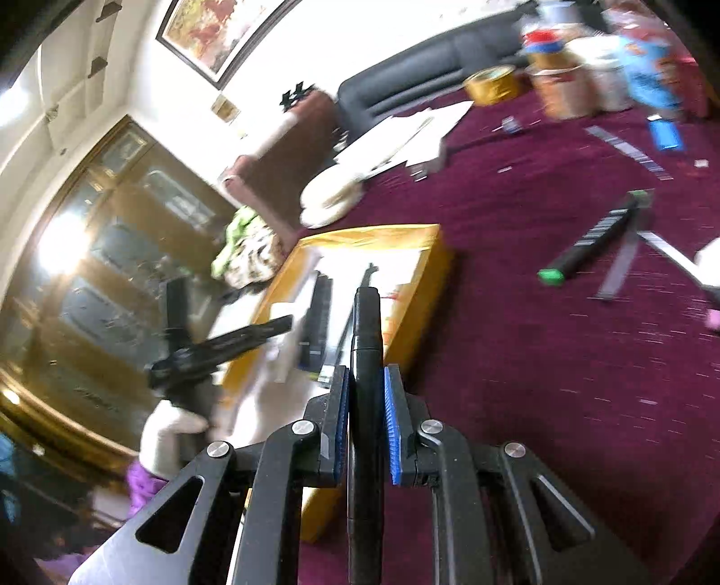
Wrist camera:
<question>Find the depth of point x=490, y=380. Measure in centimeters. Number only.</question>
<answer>18.2</answer>
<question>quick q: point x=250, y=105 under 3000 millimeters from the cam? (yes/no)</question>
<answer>Yes.</answer>
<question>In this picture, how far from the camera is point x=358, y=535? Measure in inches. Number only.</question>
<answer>3.0</answer>
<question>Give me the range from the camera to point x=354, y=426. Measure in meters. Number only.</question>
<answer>0.101</answer>
